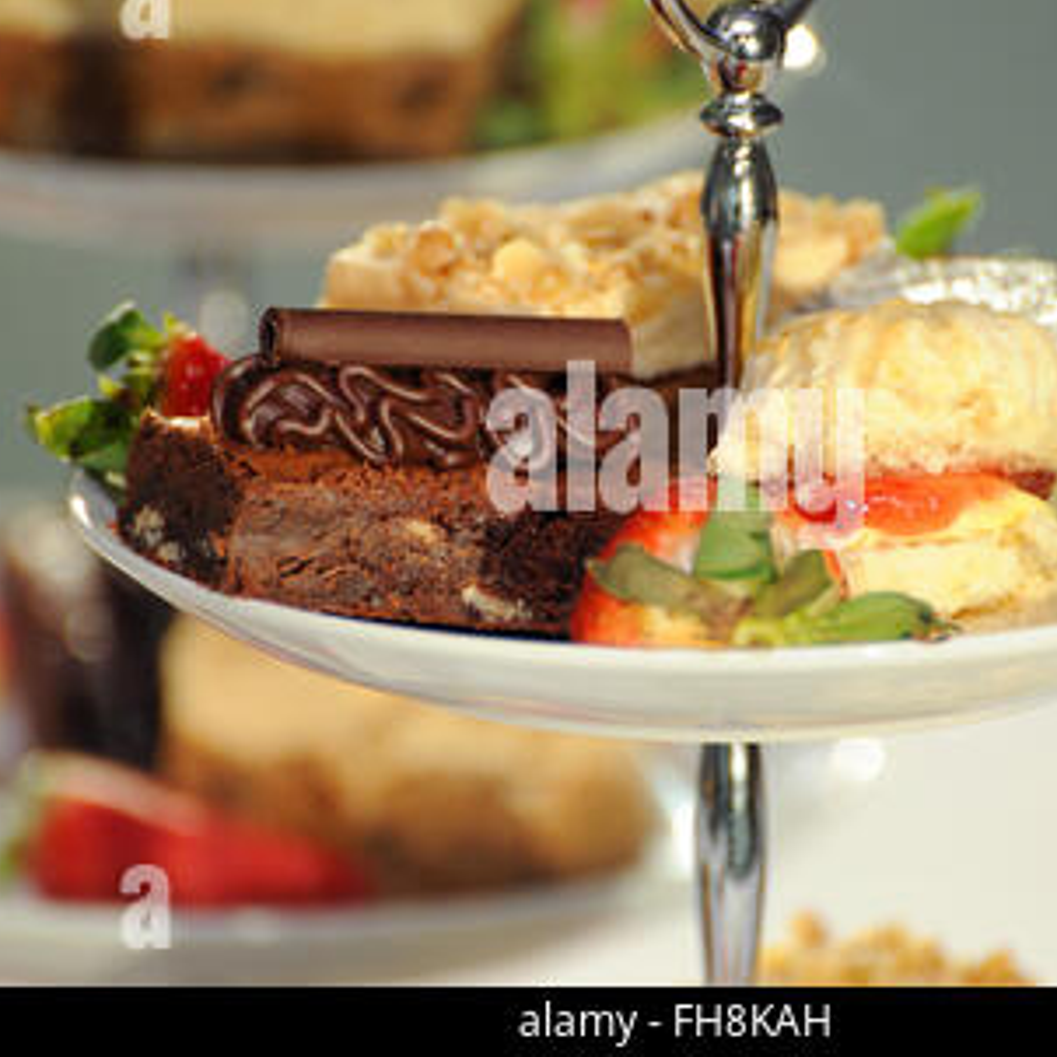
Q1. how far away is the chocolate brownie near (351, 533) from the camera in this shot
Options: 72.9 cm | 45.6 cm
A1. 45.6 cm

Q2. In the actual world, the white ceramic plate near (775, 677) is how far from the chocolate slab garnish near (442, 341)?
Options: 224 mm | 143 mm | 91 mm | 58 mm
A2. 91 mm

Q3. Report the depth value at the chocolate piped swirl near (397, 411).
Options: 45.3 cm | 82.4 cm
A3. 45.3 cm

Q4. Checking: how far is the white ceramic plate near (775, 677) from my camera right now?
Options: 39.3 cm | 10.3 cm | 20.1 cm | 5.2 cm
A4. 39.3 cm

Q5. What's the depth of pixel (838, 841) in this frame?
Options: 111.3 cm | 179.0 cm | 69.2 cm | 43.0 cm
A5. 69.2 cm

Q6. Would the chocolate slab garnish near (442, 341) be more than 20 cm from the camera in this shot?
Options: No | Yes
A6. Yes

